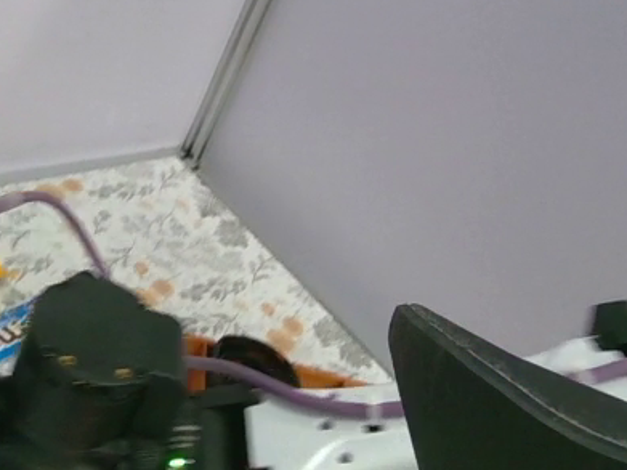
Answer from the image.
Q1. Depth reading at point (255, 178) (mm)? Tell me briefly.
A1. Its depth is about 1081 millimetres.

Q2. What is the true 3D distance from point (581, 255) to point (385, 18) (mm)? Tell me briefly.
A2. My estimate is 369 millimetres.

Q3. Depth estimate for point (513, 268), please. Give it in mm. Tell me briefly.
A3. It's about 868 millimetres away.

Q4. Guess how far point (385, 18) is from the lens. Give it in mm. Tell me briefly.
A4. Depth: 896 millimetres.

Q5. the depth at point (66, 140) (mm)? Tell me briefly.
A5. It's roughly 914 millimetres from the lens.

